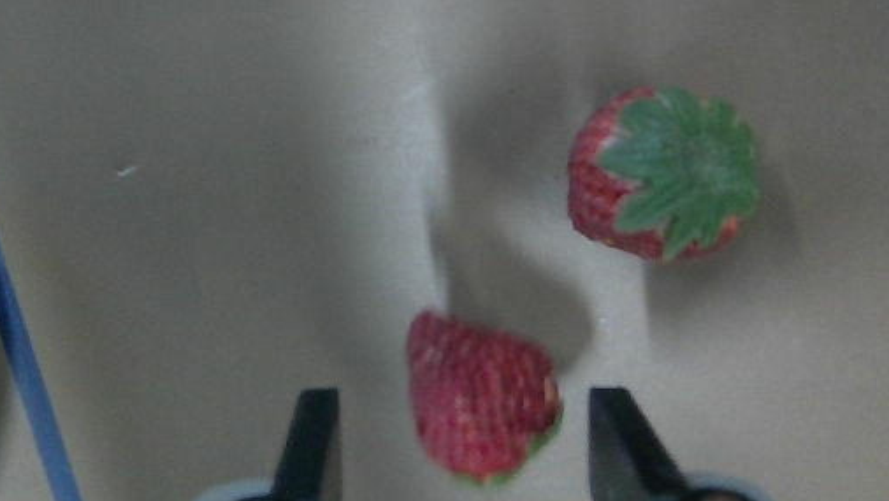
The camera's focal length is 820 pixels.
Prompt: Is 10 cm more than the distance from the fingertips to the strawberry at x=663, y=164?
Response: yes

